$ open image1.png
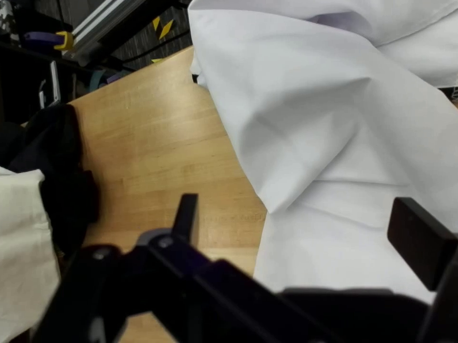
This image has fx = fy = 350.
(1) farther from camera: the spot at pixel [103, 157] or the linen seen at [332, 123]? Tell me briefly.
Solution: Probably the spot at pixel [103, 157].
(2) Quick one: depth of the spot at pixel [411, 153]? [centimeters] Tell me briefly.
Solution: Looks like 24.1 cm.
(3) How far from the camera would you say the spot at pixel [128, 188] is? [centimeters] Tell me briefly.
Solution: Depth: 51.8 cm.
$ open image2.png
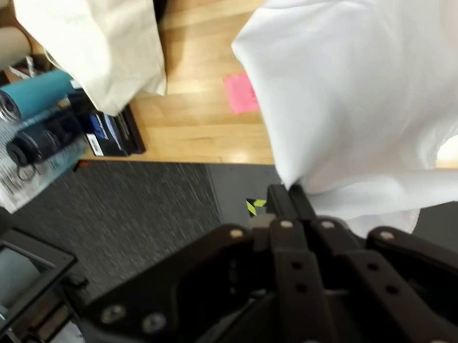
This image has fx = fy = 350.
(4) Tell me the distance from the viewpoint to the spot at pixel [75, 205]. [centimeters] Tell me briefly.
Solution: I'd estimate 281.5 cm.
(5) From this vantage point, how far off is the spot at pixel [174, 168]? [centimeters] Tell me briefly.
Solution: 209.2 cm, roughly.
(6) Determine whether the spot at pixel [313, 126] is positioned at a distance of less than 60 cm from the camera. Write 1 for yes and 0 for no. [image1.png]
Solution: 1
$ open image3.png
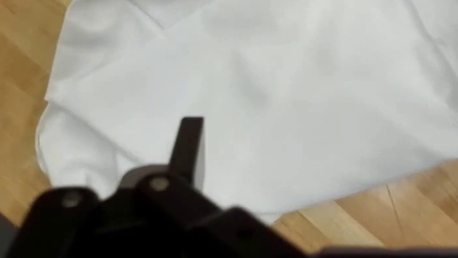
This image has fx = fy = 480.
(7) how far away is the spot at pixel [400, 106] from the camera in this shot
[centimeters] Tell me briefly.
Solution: The depth is 35.6 cm.
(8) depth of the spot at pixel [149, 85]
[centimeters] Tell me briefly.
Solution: Its depth is about 38.3 cm.
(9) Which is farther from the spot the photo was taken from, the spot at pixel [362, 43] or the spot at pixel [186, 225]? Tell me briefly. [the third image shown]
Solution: The spot at pixel [362, 43] is further away.
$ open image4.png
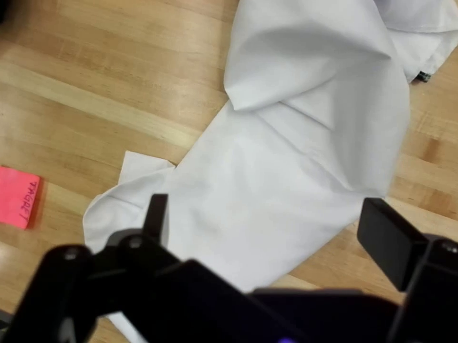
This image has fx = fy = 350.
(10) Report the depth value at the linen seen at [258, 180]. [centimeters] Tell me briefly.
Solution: Looks like 41.9 cm.
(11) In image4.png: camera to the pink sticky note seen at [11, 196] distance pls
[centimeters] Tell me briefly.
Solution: The depth is 45.7 cm.
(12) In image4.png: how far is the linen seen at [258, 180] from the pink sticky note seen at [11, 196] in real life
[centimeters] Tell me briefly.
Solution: 33.5 cm
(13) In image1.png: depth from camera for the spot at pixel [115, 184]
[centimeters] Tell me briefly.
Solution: 53.6 cm or so.
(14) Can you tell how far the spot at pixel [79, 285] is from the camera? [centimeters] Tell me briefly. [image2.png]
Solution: Around 360.2 cm.
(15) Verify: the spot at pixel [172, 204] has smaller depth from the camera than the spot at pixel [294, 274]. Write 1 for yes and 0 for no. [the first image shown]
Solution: 0
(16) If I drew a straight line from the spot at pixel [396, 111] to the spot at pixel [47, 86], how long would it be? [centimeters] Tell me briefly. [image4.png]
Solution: It comes to 41.0 cm.
